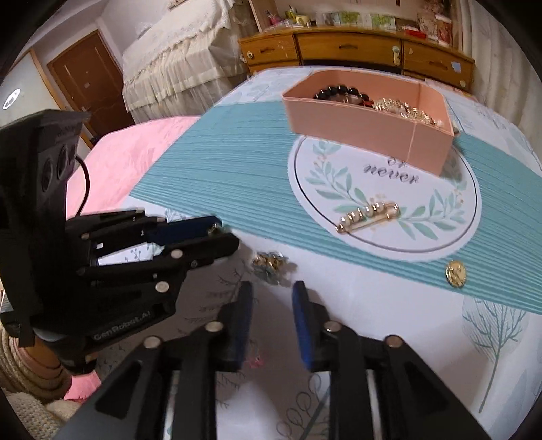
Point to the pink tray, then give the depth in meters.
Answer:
[356,132], 0.171 meters

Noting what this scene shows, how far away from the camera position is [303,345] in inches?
3.01

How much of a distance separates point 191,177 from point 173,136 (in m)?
0.530

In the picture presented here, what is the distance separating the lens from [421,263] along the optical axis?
0.115 metres

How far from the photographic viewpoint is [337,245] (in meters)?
0.140

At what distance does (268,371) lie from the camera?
4.26 inches

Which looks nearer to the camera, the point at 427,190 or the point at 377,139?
the point at 427,190

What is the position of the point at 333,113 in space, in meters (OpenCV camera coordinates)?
(0.058, -0.114, 0.168)

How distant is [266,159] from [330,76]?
0.573 feet

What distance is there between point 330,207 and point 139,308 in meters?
0.144

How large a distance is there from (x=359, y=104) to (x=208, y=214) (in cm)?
20.5

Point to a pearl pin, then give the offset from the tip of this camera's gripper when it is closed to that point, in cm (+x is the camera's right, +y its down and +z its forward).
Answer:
[369,216], offset (7.2, -4.9, 1.5)

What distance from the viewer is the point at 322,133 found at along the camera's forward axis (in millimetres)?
197

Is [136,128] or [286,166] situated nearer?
[286,166]

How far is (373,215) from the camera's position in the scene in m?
0.144

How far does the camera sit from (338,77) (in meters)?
0.225

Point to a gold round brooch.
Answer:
(455, 273)

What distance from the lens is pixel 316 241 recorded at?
0.146m

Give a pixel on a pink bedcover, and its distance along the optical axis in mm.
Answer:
(135, 152), 659 mm

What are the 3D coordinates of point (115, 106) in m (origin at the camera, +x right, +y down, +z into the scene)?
(-2.250, -1.818, 1.890)

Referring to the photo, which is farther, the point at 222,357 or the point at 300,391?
the point at 300,391
